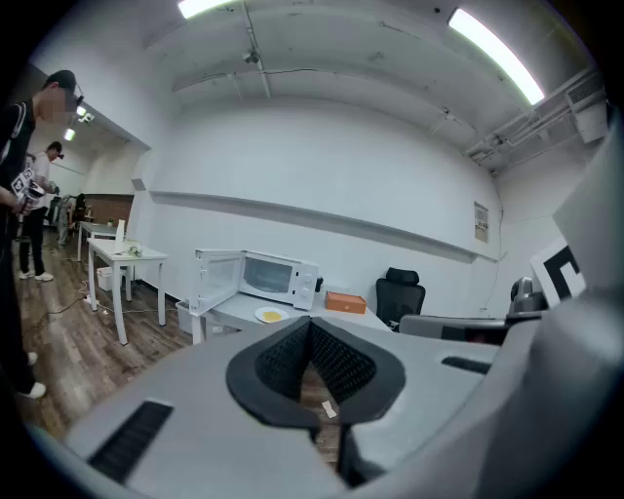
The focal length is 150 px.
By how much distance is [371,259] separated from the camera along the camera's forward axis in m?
1.561

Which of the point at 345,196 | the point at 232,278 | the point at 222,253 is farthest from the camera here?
the point at 345,196

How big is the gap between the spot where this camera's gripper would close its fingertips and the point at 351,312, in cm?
84.4

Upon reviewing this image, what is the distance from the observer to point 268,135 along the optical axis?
144.4 centimetres

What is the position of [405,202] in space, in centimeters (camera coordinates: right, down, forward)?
(104.8, -50.8, 145.0)

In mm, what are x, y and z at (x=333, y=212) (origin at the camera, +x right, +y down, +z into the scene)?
(225, -346, 1438)

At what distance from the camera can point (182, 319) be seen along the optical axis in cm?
126.4

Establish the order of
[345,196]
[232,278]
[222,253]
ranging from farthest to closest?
1. [345,196]
2. [232,278]
3. [222,253]

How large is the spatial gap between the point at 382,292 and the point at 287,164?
1682 millimetres

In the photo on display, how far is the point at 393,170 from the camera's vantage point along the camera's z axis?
145.2 centimetres

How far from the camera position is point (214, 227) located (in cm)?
155.9

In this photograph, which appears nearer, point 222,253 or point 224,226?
point 222,253

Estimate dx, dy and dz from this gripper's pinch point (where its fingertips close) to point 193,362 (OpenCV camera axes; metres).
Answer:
(-0.061, -0.002, -0.065)

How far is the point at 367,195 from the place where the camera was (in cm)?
144.4

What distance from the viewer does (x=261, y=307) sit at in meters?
0.699

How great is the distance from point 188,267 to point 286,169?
5.549 feet

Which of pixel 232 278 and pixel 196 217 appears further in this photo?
pixel 196 217

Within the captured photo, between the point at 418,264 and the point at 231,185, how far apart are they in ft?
7.750

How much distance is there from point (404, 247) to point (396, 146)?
49.00 inches

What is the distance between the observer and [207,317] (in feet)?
1.789

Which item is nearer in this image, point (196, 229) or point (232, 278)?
point (232, 278)

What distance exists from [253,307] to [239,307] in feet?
0.242

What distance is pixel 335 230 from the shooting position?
1.568 metres

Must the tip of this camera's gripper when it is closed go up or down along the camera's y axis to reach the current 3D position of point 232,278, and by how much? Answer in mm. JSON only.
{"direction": "down", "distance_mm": 110}

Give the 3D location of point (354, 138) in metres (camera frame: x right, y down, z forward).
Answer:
(0.500, -1.267, 1.450)

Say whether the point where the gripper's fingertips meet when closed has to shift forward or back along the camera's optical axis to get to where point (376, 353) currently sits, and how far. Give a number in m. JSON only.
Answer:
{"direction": "back", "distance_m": 0.051}

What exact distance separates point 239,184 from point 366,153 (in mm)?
1453
